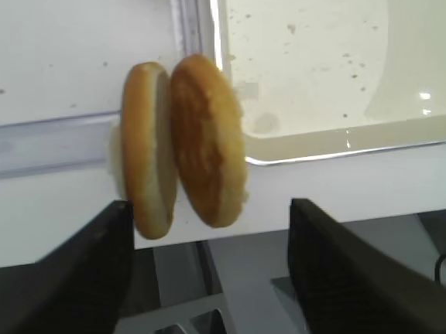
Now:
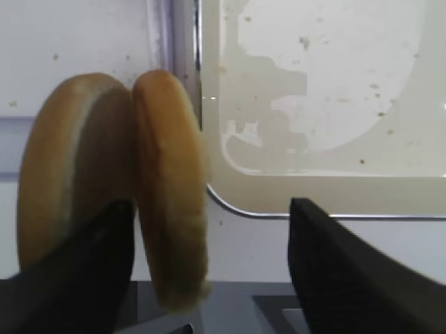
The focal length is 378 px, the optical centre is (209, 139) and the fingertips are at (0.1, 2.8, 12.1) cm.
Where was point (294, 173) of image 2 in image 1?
[294, 132]
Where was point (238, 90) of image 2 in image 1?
[246, 71]
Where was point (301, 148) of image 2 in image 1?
[297, 111]
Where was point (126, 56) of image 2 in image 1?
[158, 57]
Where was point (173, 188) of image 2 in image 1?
[222, 119]
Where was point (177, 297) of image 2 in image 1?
[226, 204]
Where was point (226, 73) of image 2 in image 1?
[235, 59]
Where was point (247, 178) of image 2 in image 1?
[260, 140]
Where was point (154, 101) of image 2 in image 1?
[197, 70]
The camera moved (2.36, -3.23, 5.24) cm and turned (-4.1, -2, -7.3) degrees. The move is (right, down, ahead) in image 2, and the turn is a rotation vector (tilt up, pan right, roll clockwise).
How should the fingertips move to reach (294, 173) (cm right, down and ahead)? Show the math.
In image 1: (294, 132)
Lens distortion: small
With the camera's turn undone = (294, 132) rotated by (4.1, 2, 7.3) degrees = (310, 117)
Shift in y = 117 − 173 = -56 px
Pixels from centre = 117 − 139 = -22 px
Depth = (focal length × move down − pixels from centre × move ahead) ÷ shift = (378 × (-3.23) − (-22) × 5.24) ÷ (-56) = (-1220.94 − (-115.28)) ÷ (-56) = -1105.66 ÷ (-56) = 19.7 cm
Right of the camera = (x − centre x) × depth ÷ focal length = (294 − 209) × 19.7 ÷ 378 = 4.4 cm
Down from the camera = (y − centre y) × depth ÷ focal length = (173 − 139) × 19.7 ÷ 378 = 1.8 cm
Offset = (right, down, depth) − fingertips = (4.4, 1.8, 19.7) − (0.1, 2.8, 12.1) = (4.3, -1.0, 7.6) cm
Between the fingers? no
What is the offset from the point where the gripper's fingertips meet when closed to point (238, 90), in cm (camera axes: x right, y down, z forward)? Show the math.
In image 1: (246, 71)
Lens distortion: small
With the camera's turn undone = (246, 71) rotated by (4.1, 2, 7.3) degrees = (270, 49)
Shift in y = 49 − 90 = -41 px
Pixels from centre = 49 − 139 = -90 px
Depth = (focal length × move down − pixels from centre × move ahead) ÷ shift = (378 × (-3.23) − (-90) × 5.24) ÷ (-41) = (-1220.94 − (-471.6)) ÷ (-41) = -749.34 ÷ (-41) = 18.3 cm
Right of the camera = (x − centre x) × depth ÷ focal length = (238 − 209) × 18.3 ÷ 378 = 1.4 cm
Down from the camera = (y − centre y) × depth ÷ focal length = (90 − 139) × 18.3 ÷ 378 = -2.4 cm
Offset = (right, down, depth) − fingertips = (1.4, -2.4, 18.3) − (0.1, 2.8, 12.1) = (1.3, -5.2, 6.2) cm
Between the fingers? no
